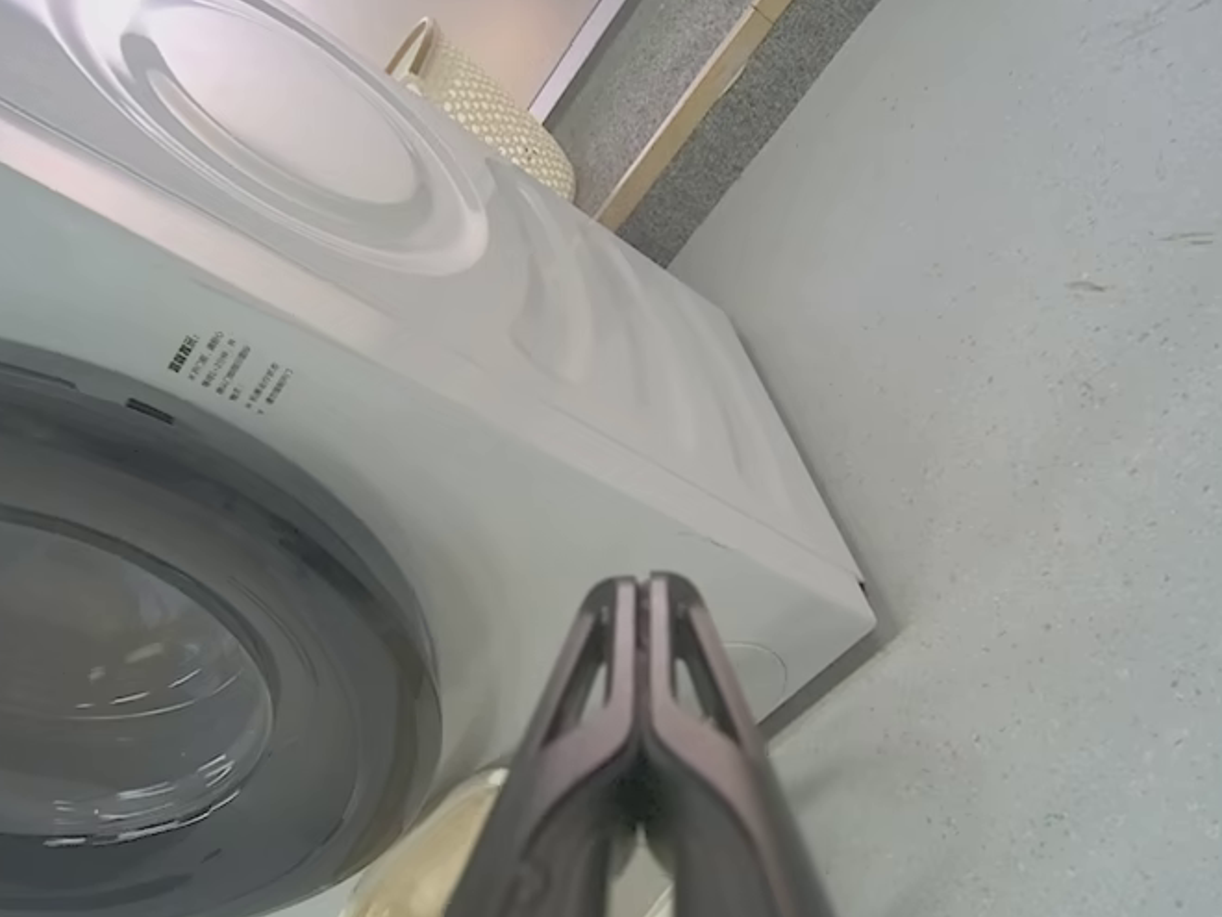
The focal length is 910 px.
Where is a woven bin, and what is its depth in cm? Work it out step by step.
Position in the image: (430, 63)
Endpoints: (404, 41), (571, 198)
Span in the image = sqrt((571 - 404)^2 + (198 - 41)^2) = 229 px
Physical span: about 26.5 cm
Distance = focal length * physical span / span in the image = 910 * 26.5 / 229 = 105.3 cm
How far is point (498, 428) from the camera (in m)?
0.476
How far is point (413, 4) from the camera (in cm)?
124.0
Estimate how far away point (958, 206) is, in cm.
80.4
